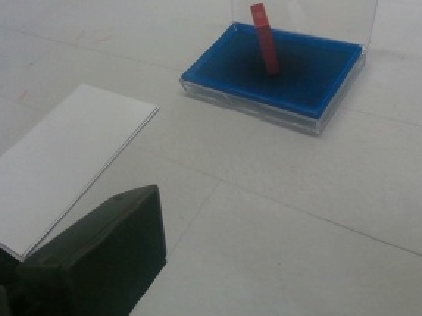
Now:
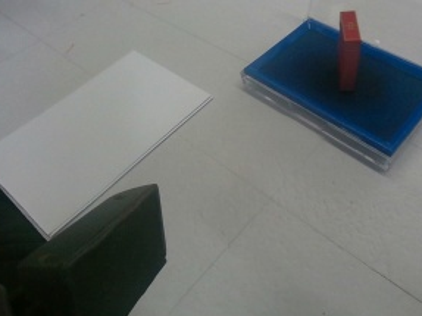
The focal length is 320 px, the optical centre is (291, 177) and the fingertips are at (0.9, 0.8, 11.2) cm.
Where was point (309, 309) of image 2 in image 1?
[266, 263]
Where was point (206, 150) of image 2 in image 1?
[158, 153]
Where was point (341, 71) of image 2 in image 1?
[264, 58]
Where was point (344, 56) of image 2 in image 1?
[262, 43]
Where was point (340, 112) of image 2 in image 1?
[271, 93]
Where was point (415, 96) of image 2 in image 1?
[335, 66]
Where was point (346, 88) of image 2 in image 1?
[272, 72]
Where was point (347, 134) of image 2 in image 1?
[280, 110]
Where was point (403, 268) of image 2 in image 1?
[344, 210]
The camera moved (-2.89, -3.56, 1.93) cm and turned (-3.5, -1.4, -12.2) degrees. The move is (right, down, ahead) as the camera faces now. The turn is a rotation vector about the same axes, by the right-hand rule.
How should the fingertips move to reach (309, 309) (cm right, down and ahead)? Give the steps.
Match in image 1: (266, 263)
Lens distortion: small
With the camera's turn undone = (266, 263) rotated by (3.5, 1.4, 12.2) degrees = (259, 236)
Parallax in y = 236 - 309 = -73 px
Pixels from centre = 236 - 177 = 59 px
Depth = (focal length * move down - pixels from centre * move ahead) / parallax = (320 * (-3.56) - 59 * 1.93) / (-73) = (-1139.2 - 113.87) / (-73) = -1253.07 / (-73) = 17.2 cm
Right of the camera = (x - centre x) * depth / focal length = (309 - 291) * 17.2 / 320 = 1.0 cm
Down from the camera = (y - centre y) * depth / focal length = (309 - 177) * 17.2 / 320 = 7.1 cm
Offset = (right, down, depth) - fingertips = (1.0, 7.1, 17.2) - (0.9, 0.8, 11.2) = (0.1, 6.3, 6.0) cm
Between the fingers? no
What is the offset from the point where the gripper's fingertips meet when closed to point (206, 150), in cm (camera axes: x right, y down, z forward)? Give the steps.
Match in image 1: (158, 153)
Lens distortion: small
With the camera's turn undone = (158, 153) rotated by (3.5, 1.4, 12.2) degrees = (176, 107)
Parallax in y = 107 - 150 = -43 px
Pixels from centre = 107 - 177 = -70 px
Depth = (focal length * move down - pixels from centre * move ahead) / parallax = (320 * (-3.56) - (-70) * 1.93) / (-43) = (-1139.2 - (-135.1)) / (-43) = -1004.1 / (-43) = 23.4 cm
Right of the camera = (x - centre x) * depth / focal length = (206 - 291) * 23.4 / 320 = -6.2 cm
Down from the camera = (y - centre y) * depth / focal length = (150 - 177) * 23.4 / 320 = -2.0 cm
Offset = (right, down, depth) - fingertips = (-6.2, -2.0, 23.4) - (0.9, 0.8, 11.2) = (-7.1, -2.8, 12.2) cm
Between the fingers? no
